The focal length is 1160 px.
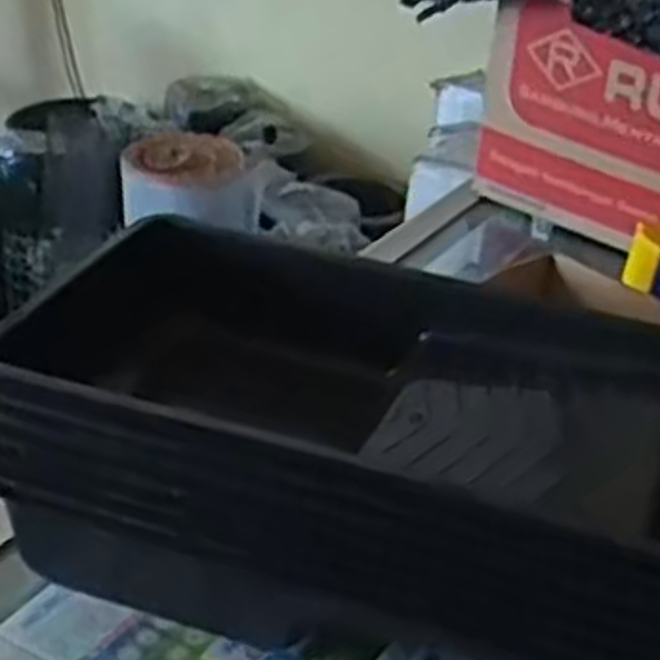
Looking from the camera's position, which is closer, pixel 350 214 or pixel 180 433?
pixel 180 433

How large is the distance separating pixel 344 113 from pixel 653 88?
778mm

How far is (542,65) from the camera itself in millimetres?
846

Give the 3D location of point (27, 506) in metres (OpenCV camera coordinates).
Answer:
(-0.124, 0.073, 0.492)

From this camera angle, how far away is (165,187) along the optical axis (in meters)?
1.069

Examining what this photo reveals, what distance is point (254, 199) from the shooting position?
1.155m

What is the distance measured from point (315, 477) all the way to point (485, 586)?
0.243 ft

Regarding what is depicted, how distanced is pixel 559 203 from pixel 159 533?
0.515 meters

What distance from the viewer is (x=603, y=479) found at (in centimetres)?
44.5

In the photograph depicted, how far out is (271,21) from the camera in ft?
5.066

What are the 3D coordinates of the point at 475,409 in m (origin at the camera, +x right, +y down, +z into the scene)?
(0.061, 0.033, 0.479)

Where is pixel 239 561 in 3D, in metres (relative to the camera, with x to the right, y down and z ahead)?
(-0.035, 0.090, 0.455)

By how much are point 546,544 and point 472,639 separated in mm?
66

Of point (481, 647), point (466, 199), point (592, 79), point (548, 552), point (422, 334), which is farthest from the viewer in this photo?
point (466, 199)

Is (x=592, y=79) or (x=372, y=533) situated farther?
(x=592, y=79)

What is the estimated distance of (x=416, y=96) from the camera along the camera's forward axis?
141.1 cm

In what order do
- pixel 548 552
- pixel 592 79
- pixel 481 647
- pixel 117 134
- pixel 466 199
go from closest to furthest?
pixel 548 552 → pixel 481 647 → pixel 592 79 → pixel 466 199 → pixel 117 134

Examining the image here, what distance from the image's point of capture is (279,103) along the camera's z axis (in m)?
1.553

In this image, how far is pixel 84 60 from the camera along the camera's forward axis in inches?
69.31

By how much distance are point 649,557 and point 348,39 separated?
1.175 metres

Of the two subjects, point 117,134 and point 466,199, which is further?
point 117,134

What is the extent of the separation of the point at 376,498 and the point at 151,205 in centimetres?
71.3

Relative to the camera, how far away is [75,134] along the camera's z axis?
4.286 feet
